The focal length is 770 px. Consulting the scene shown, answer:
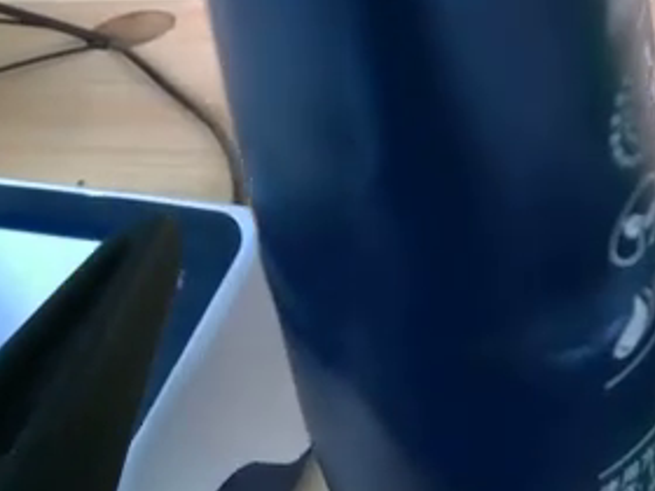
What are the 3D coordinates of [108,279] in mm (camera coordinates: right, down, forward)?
(-28, 5, 105)

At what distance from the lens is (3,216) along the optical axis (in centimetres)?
18.3

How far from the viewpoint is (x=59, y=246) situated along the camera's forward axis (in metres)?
0.174

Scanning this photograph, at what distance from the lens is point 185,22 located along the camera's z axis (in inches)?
16.40

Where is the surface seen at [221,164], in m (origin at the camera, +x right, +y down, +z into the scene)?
(-0.041, -0.032, 0.311)

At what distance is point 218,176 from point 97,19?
185 millimetres

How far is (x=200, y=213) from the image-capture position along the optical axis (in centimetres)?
17.1

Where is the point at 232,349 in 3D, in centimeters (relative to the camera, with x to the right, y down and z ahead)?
(-1.8, 2.0, 15.3)

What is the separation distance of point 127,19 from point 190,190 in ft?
0.572

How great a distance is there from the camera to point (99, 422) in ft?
0.306

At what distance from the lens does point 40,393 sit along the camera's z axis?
0.289ft

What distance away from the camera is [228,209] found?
0.556 feet

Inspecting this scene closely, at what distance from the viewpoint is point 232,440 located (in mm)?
157

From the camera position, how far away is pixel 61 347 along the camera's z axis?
94 mm
